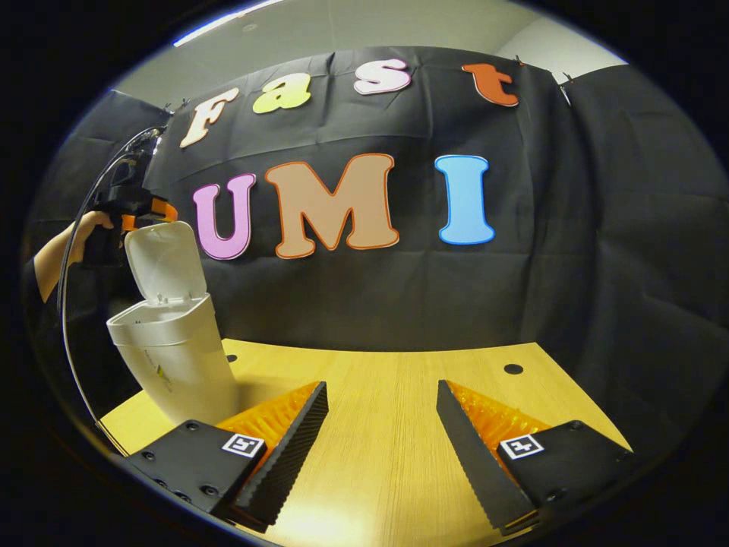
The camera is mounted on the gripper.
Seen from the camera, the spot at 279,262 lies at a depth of 28.9 inches.
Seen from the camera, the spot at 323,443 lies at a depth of 13.5 inches.
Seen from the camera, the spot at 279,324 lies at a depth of 30.6 inches.
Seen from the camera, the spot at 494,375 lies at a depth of 20.3 inches.
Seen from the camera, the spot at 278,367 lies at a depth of 24.7 inches.
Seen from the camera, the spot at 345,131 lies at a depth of 24.9 inches.
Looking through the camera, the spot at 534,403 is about 14.6 inches away.
